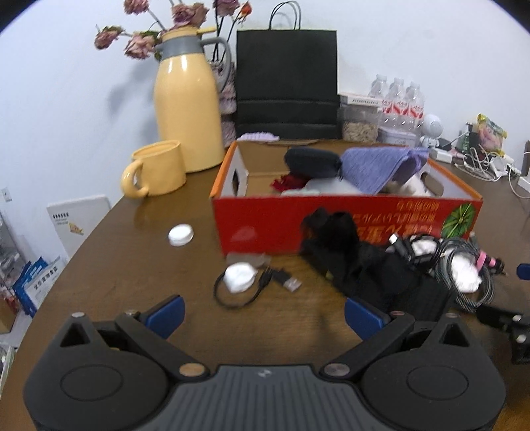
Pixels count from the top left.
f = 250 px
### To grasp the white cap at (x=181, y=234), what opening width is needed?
Approx. 1.3 in

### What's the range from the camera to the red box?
Approx. 9.1 in

